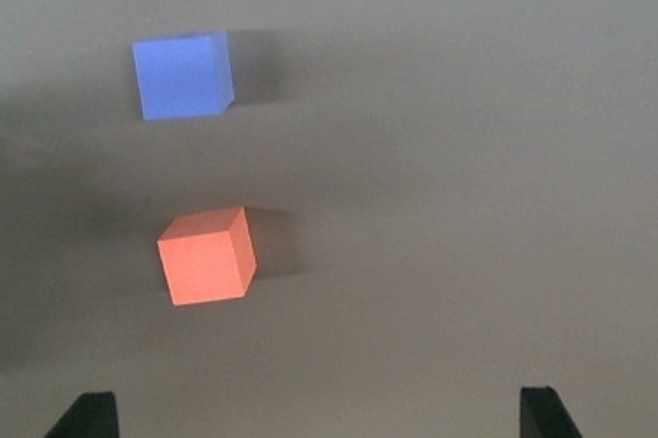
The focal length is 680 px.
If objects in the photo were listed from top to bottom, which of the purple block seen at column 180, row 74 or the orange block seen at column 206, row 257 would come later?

the orange block

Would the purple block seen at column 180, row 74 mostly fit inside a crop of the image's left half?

yes

